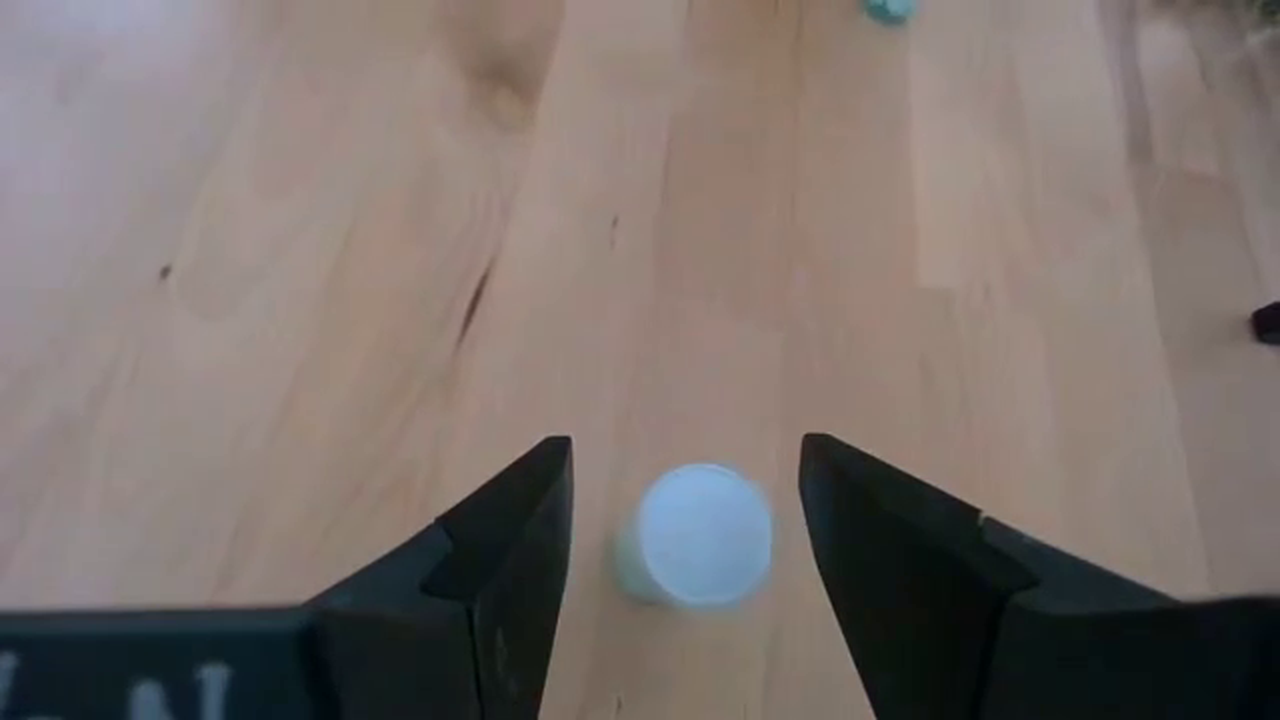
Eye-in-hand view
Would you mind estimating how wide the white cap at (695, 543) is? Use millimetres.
29 millimetres
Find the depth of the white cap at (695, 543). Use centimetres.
11.9 centimetres
